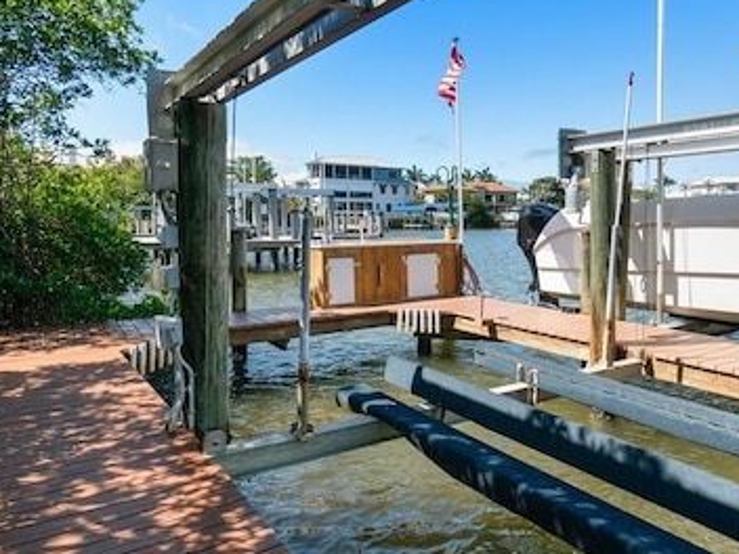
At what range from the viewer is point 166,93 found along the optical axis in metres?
4.70

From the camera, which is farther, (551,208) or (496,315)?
(551,208)

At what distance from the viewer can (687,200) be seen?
9.30 m

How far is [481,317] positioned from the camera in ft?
31.3

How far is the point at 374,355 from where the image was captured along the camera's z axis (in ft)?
38.5

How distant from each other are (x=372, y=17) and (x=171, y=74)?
2461mm

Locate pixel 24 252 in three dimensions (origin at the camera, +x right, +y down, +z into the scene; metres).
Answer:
(-5.10, -0.39, 10.21)

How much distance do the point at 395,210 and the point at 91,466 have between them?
61968mm

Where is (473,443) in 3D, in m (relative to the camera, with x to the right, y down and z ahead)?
(0.72, 1.13, 4.20)

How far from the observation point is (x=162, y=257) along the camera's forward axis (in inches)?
193

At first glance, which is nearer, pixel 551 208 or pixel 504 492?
pixel 504 492

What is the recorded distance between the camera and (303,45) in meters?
3.14

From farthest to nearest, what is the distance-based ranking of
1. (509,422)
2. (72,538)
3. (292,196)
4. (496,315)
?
1. (292,196)
2. (496,315)
3. (509,422)
4. (72,538)

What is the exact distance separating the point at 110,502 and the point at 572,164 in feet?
25.9

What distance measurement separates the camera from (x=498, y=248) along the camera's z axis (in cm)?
4215

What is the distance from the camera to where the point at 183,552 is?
3317 mm

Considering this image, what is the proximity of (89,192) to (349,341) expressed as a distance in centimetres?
551

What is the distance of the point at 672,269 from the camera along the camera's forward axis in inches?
385

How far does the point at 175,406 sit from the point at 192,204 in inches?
59.6

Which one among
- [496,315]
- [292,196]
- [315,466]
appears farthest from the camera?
[292,196]

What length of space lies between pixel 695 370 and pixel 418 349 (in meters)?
5.75

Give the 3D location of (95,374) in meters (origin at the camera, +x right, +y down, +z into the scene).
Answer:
(-2.75, 0.99, 6.91)
